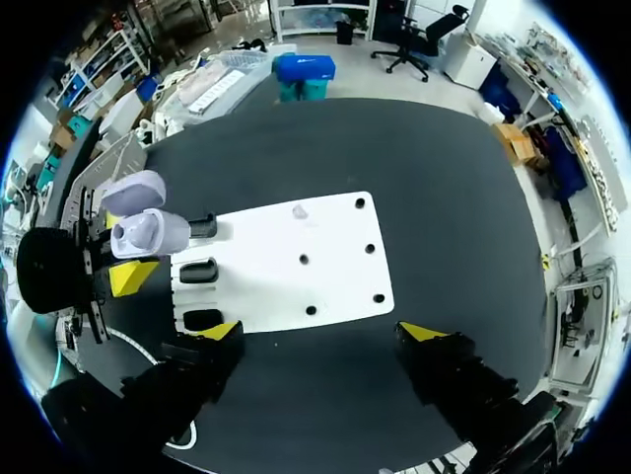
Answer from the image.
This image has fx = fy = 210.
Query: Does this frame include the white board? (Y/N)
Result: Y
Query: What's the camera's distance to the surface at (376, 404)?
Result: ~0.213 m
